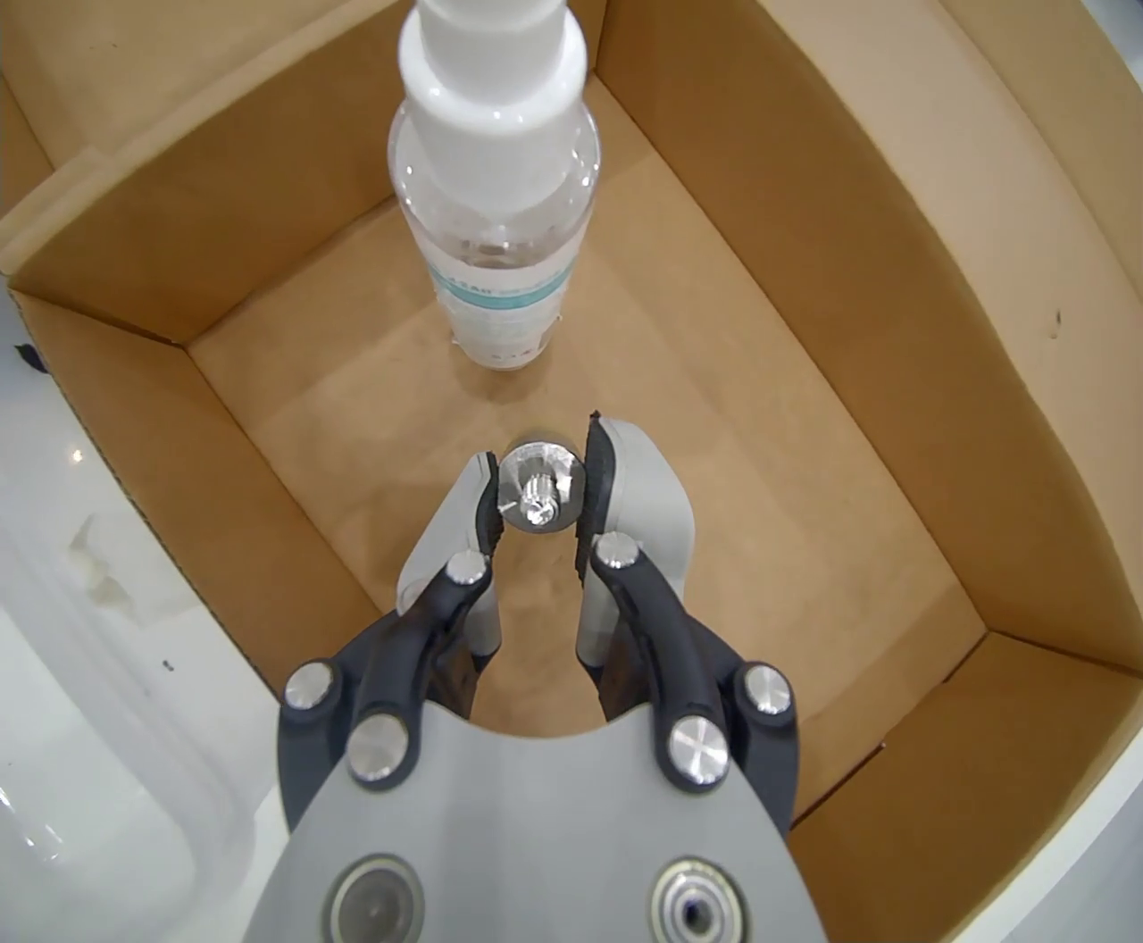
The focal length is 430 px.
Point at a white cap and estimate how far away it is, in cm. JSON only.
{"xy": [494, 77], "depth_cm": 5.2}
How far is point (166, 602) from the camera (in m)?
0.087
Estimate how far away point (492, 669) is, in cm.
16.5
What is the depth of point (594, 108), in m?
0.173
